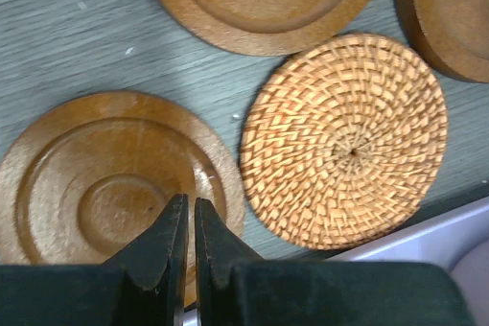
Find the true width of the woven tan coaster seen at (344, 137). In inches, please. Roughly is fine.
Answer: I'd say 4 inches.
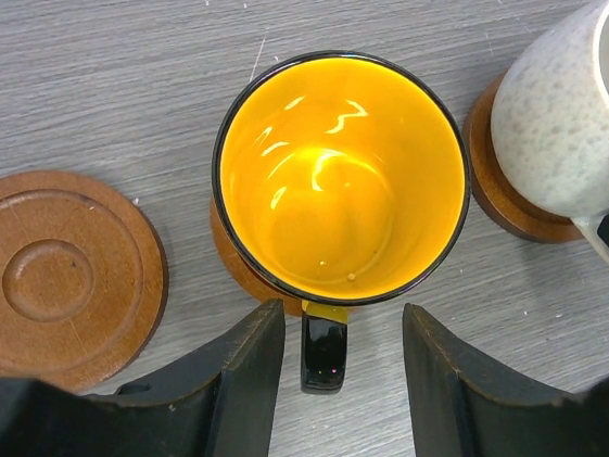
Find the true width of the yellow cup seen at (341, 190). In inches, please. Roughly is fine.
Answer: I'd say 3 inches.
